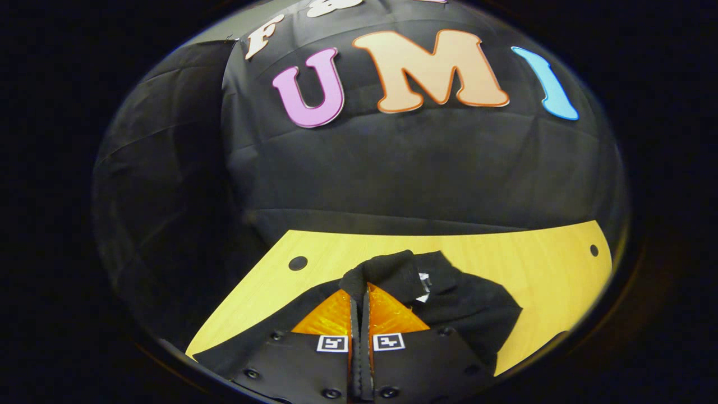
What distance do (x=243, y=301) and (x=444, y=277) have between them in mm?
419

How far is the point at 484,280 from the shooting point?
24.8cm

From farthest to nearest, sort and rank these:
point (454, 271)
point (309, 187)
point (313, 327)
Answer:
point (309, 187), point (454, 271), point (313, 327)

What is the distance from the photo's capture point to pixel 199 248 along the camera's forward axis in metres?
0.560

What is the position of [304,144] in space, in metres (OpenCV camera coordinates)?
(-0.164, -0.272, 0.532)

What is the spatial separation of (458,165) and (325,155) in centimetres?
38.6

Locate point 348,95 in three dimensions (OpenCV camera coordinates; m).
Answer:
(-0.021, -0.382, 0.398)

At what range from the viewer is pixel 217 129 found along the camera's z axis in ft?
1.943

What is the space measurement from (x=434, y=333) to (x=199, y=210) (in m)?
0.885

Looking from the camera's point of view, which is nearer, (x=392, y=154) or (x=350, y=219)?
(x=392, y=154)

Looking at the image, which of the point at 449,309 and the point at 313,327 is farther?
the point at 449,309

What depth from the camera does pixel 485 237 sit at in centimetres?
35.5

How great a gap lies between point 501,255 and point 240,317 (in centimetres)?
57.3

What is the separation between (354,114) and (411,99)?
161mm

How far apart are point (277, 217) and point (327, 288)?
54.2 centimetres

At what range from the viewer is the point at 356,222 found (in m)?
0.616

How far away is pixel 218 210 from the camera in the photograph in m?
0.674

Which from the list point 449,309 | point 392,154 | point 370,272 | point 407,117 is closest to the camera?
point 370,272

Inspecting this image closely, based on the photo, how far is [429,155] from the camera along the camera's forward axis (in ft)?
1.366

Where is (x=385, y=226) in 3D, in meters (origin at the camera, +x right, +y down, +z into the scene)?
(0.093, 0.024, 0.579)

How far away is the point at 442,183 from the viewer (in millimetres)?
440

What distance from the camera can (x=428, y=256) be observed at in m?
0.341

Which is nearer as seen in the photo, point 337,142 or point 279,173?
point 337,142
